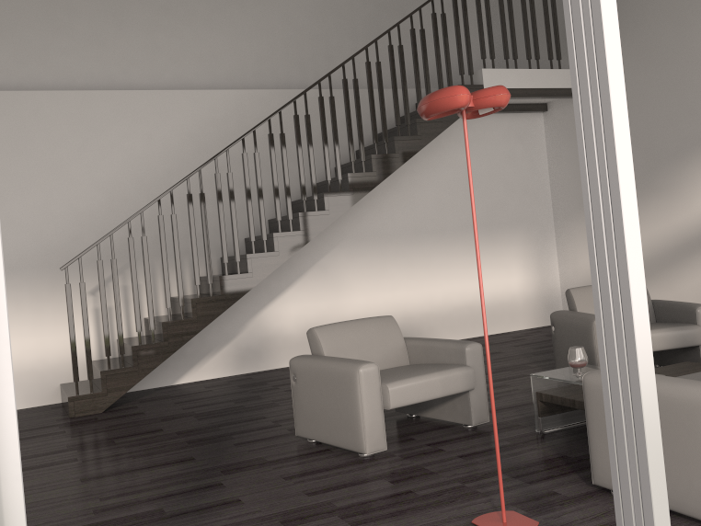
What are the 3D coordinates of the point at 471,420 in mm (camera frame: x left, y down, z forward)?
(-747, 971, 5041)

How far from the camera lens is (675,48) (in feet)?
26.5

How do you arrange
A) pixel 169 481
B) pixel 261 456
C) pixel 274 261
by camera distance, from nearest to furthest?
pixel 169 481 < pixel 261 456 < pixel 274 261

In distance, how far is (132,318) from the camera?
8.21 meters

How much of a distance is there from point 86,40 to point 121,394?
416 cm

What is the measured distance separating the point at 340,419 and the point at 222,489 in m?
0.80

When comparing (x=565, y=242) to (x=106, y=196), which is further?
(x=565, y=242)

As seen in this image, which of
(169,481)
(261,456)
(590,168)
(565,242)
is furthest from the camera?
(565,242)

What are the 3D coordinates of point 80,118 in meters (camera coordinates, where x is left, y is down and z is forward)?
(2.65, -1.42, 8.06)

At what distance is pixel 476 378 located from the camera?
199 inches

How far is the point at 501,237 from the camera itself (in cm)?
992

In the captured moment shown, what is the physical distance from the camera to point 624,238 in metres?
2.13

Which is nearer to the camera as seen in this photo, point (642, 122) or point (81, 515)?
point (81, 515)

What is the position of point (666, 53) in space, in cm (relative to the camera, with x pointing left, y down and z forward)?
(-326, -216, 821)

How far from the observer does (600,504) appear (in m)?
3.48

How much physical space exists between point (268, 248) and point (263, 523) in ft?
14.5

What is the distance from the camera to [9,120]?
25.6 ft

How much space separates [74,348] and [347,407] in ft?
10.9

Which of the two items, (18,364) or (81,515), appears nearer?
(81,515)

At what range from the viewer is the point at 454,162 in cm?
969

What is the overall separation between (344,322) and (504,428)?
1229 millimetres

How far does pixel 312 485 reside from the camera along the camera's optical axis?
4.24 m

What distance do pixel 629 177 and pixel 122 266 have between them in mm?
6754
